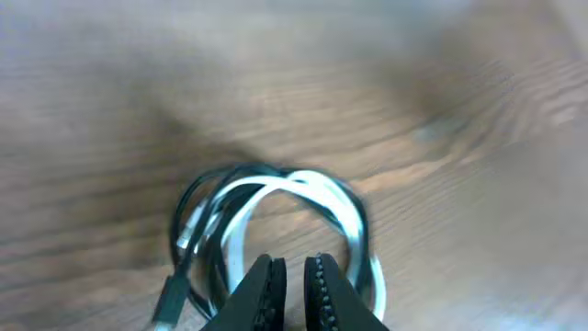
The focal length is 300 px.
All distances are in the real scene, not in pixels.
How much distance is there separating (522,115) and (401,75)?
0.21 m

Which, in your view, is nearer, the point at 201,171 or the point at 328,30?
the point at 201,171

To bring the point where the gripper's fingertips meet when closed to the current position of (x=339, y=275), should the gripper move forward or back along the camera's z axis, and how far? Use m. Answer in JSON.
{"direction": "back", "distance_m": 0.017}

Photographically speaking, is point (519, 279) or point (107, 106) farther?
point (519, 279)

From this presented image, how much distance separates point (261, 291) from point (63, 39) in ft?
0.72

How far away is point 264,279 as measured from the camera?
7.5 cm

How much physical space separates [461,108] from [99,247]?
37.2 centimetres

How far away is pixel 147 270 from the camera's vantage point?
16.9 cm

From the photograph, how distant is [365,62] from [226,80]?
0.15 meters

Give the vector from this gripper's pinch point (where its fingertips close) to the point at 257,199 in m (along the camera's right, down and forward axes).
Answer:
(-0.026, -0.010, 0.113)

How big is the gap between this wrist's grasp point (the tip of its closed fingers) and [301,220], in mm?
124

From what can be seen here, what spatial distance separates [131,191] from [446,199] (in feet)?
0.88

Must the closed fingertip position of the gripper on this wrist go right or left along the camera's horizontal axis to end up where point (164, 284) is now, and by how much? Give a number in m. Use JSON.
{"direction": "left", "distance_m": 0.074}

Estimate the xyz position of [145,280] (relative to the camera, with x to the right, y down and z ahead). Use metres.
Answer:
(-0.085, 0.065, 0.167)

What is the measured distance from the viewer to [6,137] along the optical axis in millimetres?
163

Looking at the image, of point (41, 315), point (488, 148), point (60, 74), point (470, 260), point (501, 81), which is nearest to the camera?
point (41, 315)

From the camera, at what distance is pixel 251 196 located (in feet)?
0.67

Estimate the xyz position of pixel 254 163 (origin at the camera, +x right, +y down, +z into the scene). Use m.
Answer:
(-0.031, -0.002, 0.218)

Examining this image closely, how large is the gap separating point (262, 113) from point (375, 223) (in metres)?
0.13

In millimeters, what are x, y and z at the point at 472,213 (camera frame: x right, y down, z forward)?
(175, 48, 295)

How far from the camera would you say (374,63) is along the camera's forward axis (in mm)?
310

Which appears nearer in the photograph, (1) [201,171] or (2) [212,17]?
(1) [201,171]

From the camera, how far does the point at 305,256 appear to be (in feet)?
0.69

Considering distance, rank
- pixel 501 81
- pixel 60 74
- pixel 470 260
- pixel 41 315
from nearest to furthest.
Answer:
1. pixel 41 315
2. pixel 60 74
3. pixel 470 260
4. pixel 501 81

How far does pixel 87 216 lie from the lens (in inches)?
6.54

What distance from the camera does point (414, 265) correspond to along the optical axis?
0.25 meters

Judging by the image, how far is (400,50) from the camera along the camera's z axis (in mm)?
336
